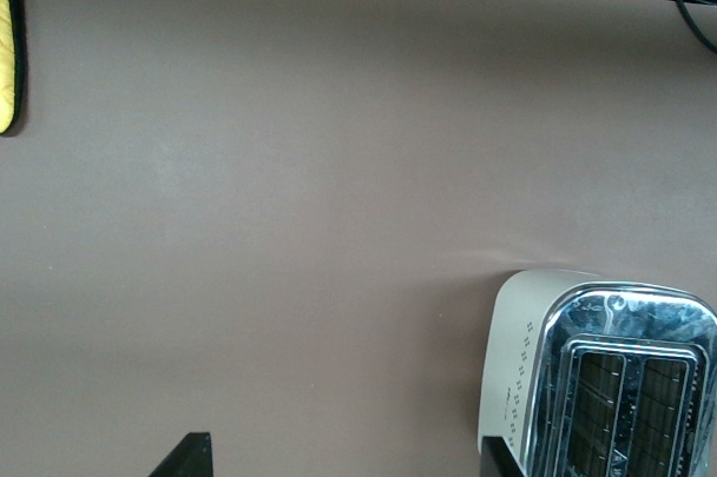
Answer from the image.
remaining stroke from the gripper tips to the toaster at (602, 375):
8.6 in.
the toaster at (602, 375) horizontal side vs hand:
Right.
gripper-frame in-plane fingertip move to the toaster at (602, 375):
7.9 in right, 1.9 in down.
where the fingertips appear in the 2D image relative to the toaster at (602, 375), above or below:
Below.
